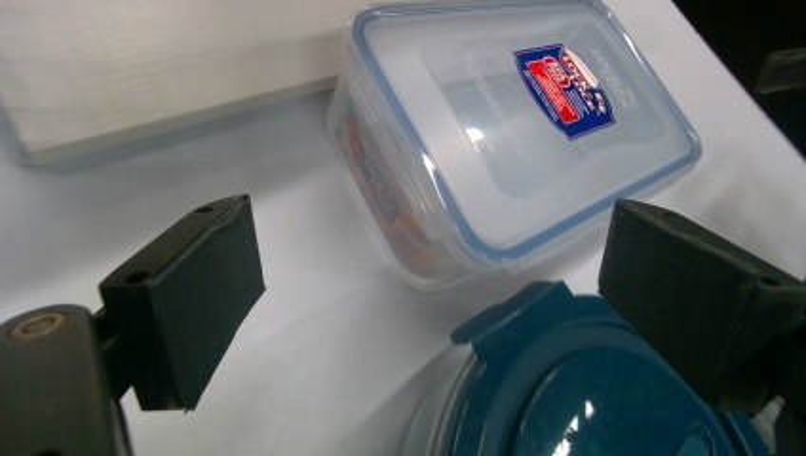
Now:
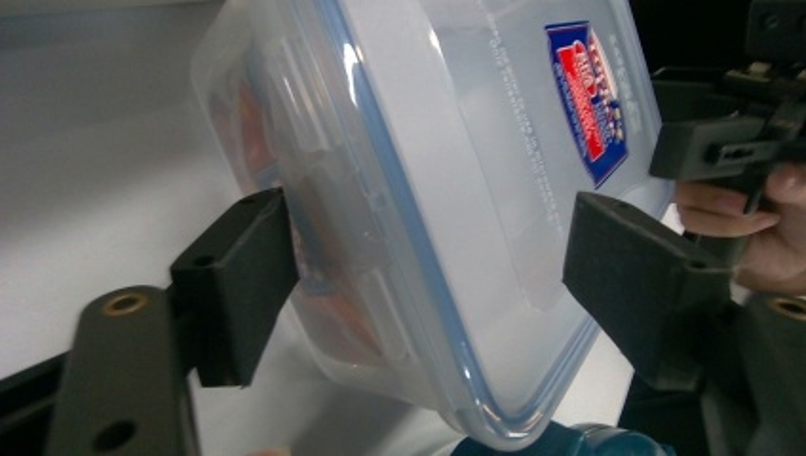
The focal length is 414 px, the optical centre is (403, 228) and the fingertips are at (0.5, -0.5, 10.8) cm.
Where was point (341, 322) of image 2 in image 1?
[406, 230]
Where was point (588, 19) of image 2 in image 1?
[561, 43]
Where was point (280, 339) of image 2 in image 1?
[379, 260]
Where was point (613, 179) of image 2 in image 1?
[593, 136]
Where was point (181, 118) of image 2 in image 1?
[321, 146]
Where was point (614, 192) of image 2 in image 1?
[597, 144]
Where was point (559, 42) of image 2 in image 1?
[528, 59]
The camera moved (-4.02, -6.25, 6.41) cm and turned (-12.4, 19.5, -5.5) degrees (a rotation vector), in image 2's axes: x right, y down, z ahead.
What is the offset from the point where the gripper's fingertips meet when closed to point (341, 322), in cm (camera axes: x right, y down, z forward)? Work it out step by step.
Same point in image 1: (406, 230)
Lens distortion: small
With the camera's turn undone = (406, 230) rotated by (12.4, -19.5, 5.5) degrees = (262, 129)
Shift in y = 129 - 322 = -193 px
Pixels from centre = 129 - 228 = -99 px
Depth = (focal length × move down - pixels from centre × move ahead) / shift = (414 × (-6.25) - (-99) × 6.41) / (-193) = (-2587.5 - (-634.59)) / (-193) = -1952.91 / (-193) = 10.1 cm
Right of the camera = (x - centre x) × depth / focal length = (341 - 403) × 10.1 / 414 = -1.5 cm
Down from the camera = (y - centre y) × depth / focal length = (322 - 228) × 10.1 / 414 = 2.3 cm
From the fingertips = (right, down, depth) - fingertips = (-1.5, 2.3, 10.1) - (0.5, -0.5, 10.8) = (-2.0, 2.8, -0.7) cm
Between the fingers? no
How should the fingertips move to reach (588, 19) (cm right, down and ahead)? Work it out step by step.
Same point in image 1: (561, 43)
Lens distortion: small
With the camera's turn undone = (561, 43) rotated by (12.4, -19.5, 5.5) degrees = (444, -47)
Shift in x = 444 - 588 = -144 px
Pixels from centre = 444 - 403 = 41 px
Depth = (focal length × move right - pixels from centre × move ahead) / shift = (414 × (-4.02) - 41 × 6.41) / (-144) = (-1664.28 - 262.81) / (-144) = -1927.09 / (-144) = 13.4 cm
Right of the camera = (x - centre x) × depth / focal length = (588 - 403) × 13.4 / 414 = 6.0 cm
Down from the camera = (y - centre y) × depth / focal length = (19 - 228) × 13.4 / 414 = -6.8 cm
From the fingertips = (right, down, depth) - fingertips = (6.0, -6.8, 13.4) - (0.5, -0.5, 10.8) = (5.5, -6.3, 2.6) cm
Between the fingers? no
